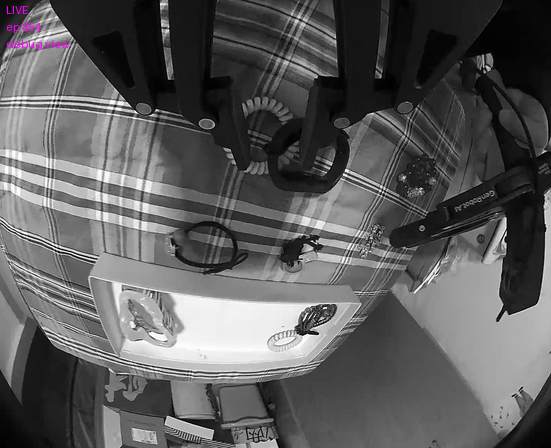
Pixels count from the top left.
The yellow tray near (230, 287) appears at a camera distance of 0.176 m.
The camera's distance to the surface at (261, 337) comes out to 0.251 m.
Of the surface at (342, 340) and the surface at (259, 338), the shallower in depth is the surface at (259, 338).
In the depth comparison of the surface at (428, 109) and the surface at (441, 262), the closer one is the surface at (428, 109).
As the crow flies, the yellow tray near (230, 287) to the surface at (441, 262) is 0.932 m.
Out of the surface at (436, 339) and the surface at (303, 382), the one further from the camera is the surface at (436, 339).
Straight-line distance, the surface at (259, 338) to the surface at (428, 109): 0.350 m.
